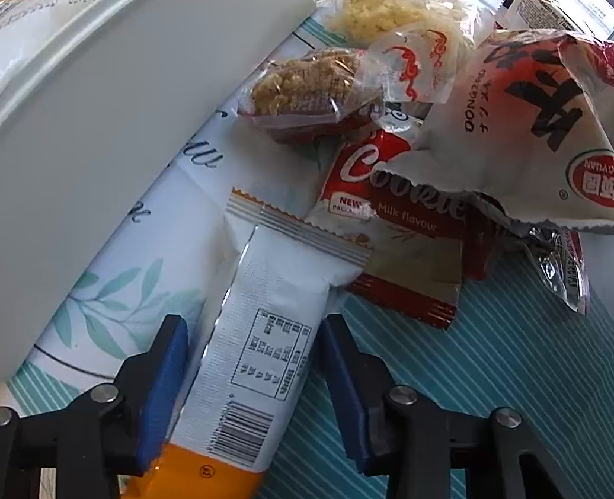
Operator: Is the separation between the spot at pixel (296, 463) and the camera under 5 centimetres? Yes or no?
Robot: No.
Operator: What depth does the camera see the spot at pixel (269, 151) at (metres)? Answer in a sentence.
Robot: From the lens, the spot at pixel (269, 151) is about 0.14 metres away.
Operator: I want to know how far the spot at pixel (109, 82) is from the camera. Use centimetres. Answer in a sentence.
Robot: The depth of the spot at pixel (109, 82) is 6 centimetres.
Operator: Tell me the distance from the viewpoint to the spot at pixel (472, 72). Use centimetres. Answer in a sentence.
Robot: The distance from the camera to the spot at pixel (472, 72) is 11 centimetres.
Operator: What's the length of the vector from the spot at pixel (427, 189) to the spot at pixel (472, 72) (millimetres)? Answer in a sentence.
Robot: distance from the spot at pixel (427, 189) to the spot at pixel (472, 72) is roughly 52 millimetres
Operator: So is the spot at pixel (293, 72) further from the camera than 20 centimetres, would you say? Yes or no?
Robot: No.
